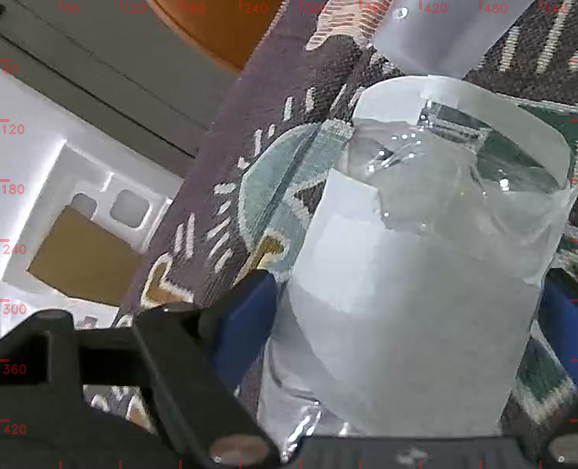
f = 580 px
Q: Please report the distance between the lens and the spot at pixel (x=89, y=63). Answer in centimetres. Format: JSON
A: {"result_cm": 149.5}
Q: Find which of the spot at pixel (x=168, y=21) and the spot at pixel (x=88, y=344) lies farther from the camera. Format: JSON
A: {"result": "spot at pixel (x=168, y=21)"}
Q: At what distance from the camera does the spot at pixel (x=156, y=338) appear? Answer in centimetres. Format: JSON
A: {"result_cm": 9.7}
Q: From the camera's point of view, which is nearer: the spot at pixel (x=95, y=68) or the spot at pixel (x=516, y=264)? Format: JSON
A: {"result": "spot at pixel (x=516, y=264)"}
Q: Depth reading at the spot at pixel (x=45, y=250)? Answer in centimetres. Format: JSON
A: {"result_cm": 155.7}
